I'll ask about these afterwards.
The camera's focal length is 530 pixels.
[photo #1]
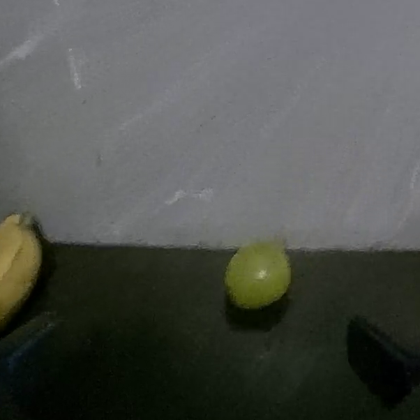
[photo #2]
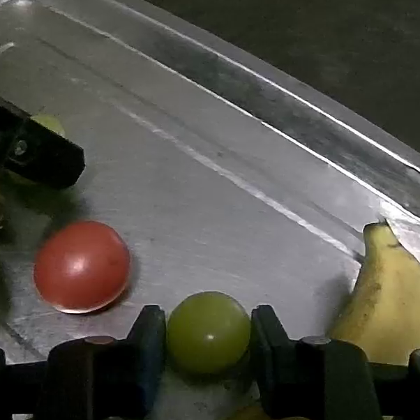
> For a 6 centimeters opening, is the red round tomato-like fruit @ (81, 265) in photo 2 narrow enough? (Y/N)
Y
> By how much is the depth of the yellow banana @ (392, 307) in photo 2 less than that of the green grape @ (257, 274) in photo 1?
6.0 centimeters
